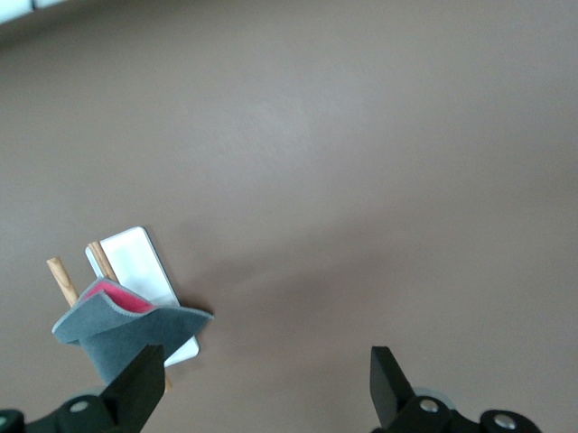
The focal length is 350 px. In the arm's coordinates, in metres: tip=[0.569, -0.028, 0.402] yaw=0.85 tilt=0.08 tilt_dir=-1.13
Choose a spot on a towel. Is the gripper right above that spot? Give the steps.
Towel: at (113, 322)
Going straight down, the gripper lands at: (294, 217)
Gap right in the picture ≈ -0.232 m
Gap up in the picture ≈ -0.112 m
Picture right, in the arm's axes = (cos(yaw), sin(yaw)) = (cos(0.85), sin(0.85)) = (0.660, 0.751)
Picture up, in the arm's axes = (-sin(yaw), cos(yaw)) = (-0.751, 0.660)
Move = gap right · picture right + gap up · picture up = -0.232 · (0.660, 0.751) + (-0.112) · (-0.751, 0.660) = (-0.069, -0.248) m
New position = tip + move = (0.569, -0.028) + (-0.069, -0.248) = (0.500, -0.276) m
Distance to move = √((-0.069)² + (-0.248)²) = 0.257 m
Lined up (within 0.02 m)? 0.257 ≥ 0.02, so no
